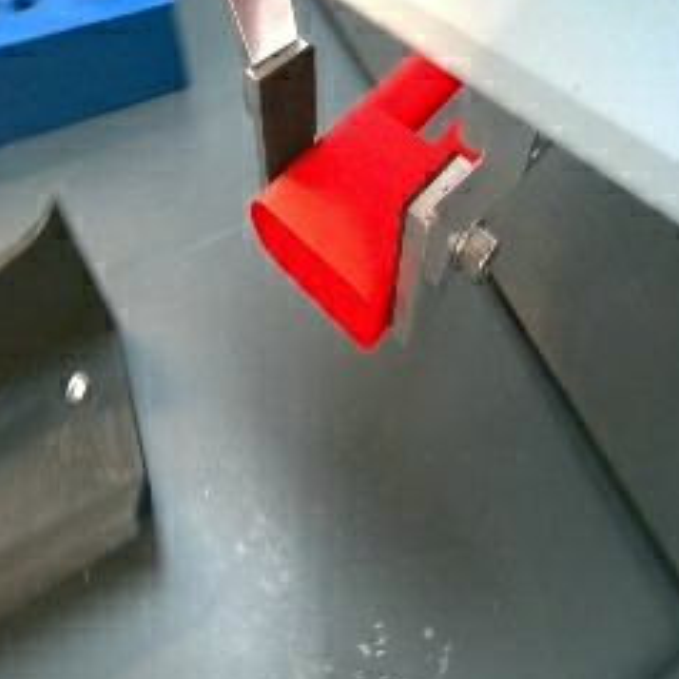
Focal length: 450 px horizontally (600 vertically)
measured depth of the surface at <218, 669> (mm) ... 182
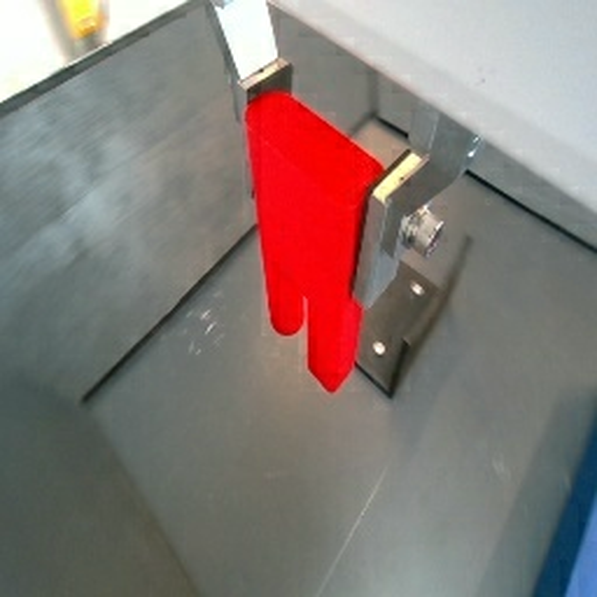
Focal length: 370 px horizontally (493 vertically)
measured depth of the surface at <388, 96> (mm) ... 559
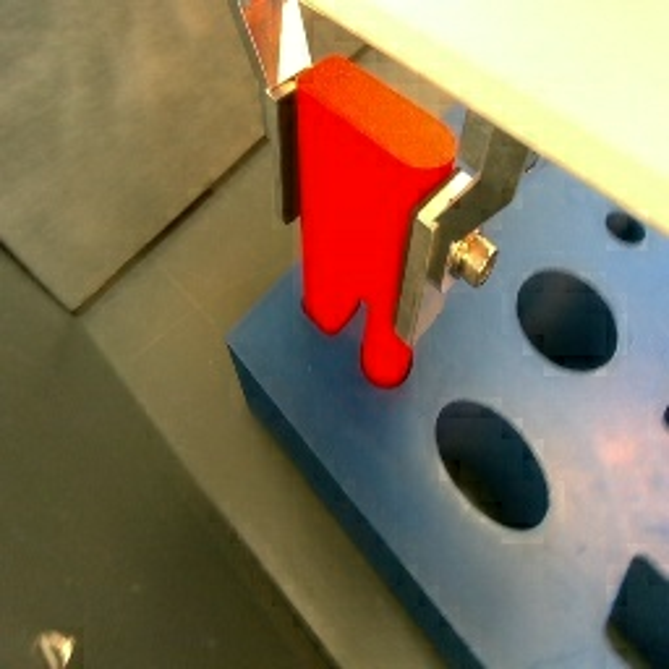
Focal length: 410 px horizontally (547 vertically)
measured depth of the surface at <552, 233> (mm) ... 201
